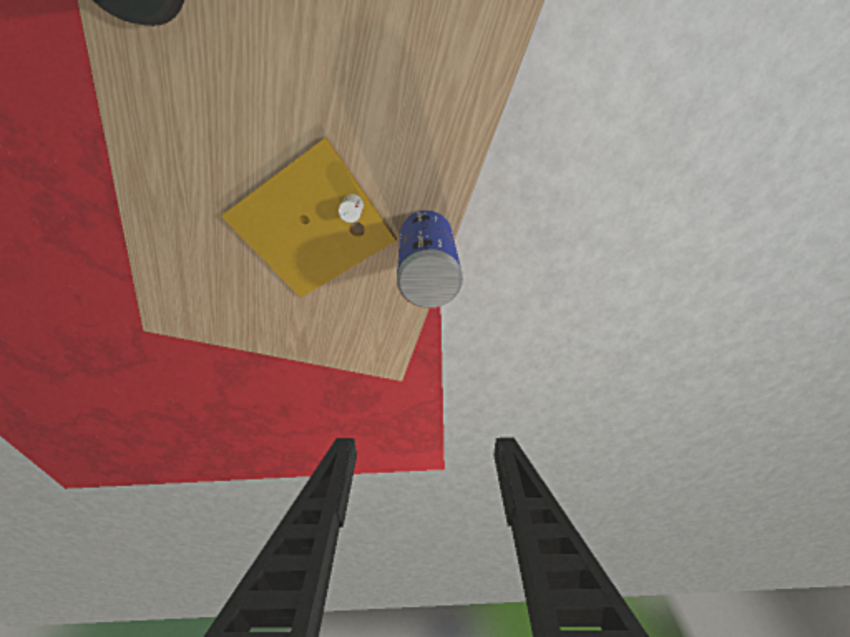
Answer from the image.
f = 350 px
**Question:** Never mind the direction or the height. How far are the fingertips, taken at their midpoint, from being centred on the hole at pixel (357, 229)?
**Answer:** 0.10 m.

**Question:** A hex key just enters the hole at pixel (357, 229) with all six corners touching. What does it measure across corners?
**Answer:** 0.02 m.

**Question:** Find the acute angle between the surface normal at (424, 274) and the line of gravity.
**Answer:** 0 degrees.

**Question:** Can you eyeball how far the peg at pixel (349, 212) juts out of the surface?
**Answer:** 0.03 m.

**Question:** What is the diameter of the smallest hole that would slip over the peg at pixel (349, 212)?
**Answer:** 0.02 m.

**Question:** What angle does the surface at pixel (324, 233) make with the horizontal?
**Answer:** 0 degrees.

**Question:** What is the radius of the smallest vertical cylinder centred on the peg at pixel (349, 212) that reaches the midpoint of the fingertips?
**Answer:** 0.08 m.

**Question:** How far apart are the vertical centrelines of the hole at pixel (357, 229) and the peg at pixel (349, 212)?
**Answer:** 0.03 m.

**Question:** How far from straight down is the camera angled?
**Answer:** 36 degrees.

